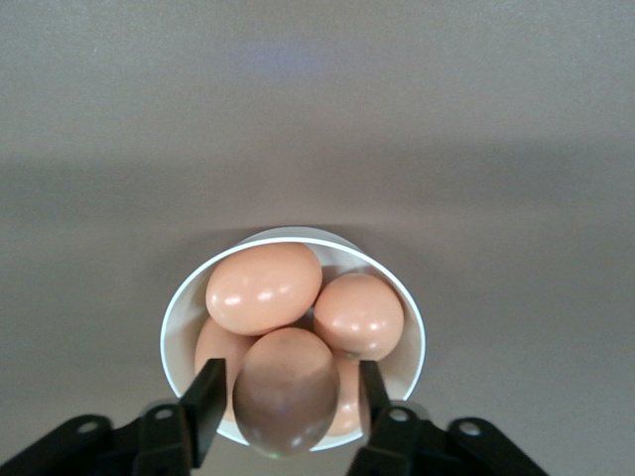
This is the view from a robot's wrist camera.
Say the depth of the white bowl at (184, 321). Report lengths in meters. around 0.185 m
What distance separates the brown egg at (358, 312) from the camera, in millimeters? around 176 mm
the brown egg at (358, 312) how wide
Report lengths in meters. around 0.042 m
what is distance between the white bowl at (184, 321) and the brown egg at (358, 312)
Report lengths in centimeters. around 8.4 cm
